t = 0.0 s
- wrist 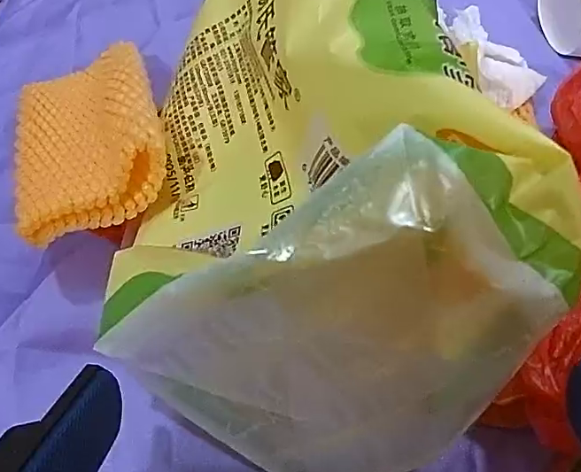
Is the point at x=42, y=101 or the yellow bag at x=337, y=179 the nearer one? The yellow bag at x=337, y=179
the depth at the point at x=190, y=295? 10.4 cm
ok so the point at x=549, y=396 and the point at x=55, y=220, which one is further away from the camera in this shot The point at x=55, y=220
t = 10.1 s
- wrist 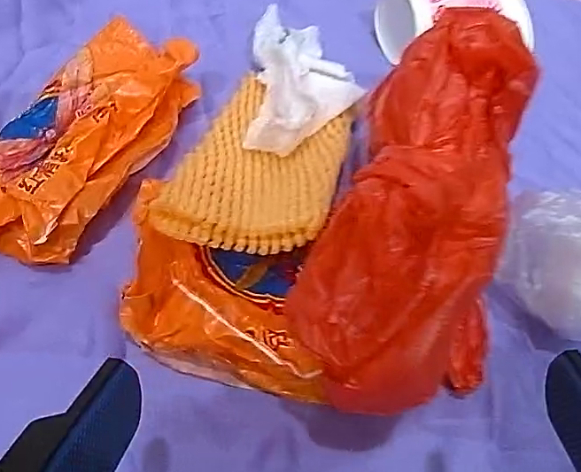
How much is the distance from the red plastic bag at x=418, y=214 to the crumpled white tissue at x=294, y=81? 13.8 cm
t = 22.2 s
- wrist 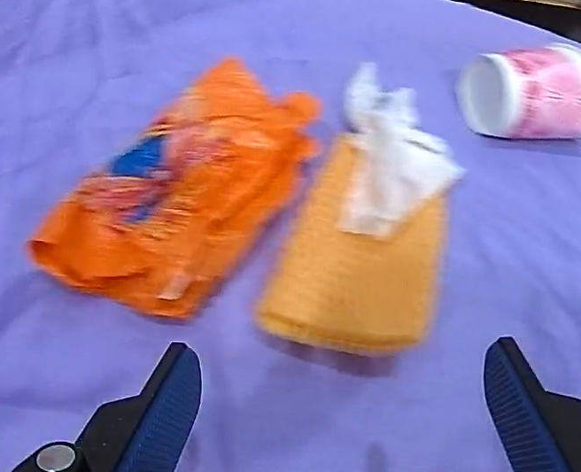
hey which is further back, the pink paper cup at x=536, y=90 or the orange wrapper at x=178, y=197 The pink paper cup
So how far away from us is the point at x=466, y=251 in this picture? 26.8 cm
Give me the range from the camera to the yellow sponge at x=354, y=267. 21.3 cm
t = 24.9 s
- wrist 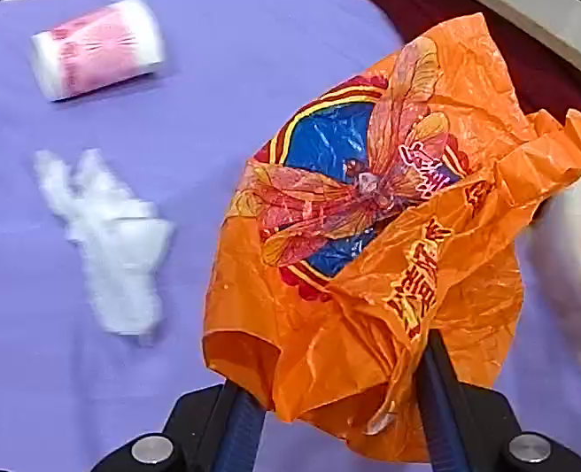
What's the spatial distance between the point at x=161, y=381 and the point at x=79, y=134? 18.8 cm
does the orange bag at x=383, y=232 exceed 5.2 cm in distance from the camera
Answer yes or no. Yes
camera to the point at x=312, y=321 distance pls 10.3 cm
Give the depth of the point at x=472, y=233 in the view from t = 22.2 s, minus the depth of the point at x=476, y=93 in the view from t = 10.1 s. 8.9 cm
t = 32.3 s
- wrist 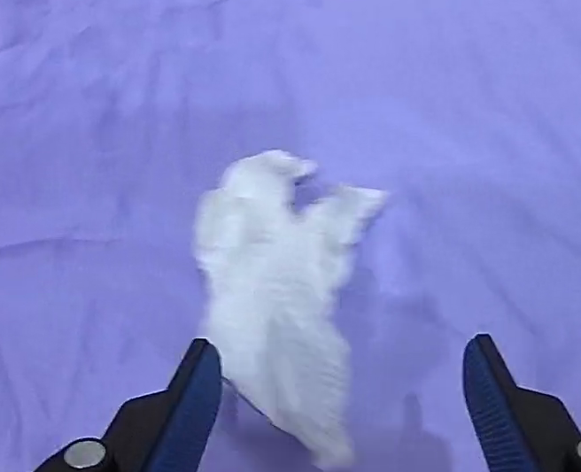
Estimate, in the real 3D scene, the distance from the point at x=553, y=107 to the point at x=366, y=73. 10.0 cm
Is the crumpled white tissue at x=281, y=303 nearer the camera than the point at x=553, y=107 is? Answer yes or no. Yes
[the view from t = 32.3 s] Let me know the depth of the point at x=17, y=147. 22.4 cm
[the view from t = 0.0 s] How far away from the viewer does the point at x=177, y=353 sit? 11.3 cm
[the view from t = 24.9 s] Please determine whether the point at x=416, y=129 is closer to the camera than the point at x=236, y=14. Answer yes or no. Yes
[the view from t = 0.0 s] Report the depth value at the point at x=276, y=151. 13.7 cm
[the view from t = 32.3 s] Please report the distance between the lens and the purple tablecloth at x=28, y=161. 22.1 cm
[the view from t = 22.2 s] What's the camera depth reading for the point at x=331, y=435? 20.3 cm
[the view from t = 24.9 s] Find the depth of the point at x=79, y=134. 35.1 cm
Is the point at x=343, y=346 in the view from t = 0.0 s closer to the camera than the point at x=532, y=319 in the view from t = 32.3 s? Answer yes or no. Yes
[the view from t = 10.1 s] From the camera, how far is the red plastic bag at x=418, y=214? 14.7 cm
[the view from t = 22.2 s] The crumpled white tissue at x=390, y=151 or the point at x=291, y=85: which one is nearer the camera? The crumpled white tissue at x=390, y=151
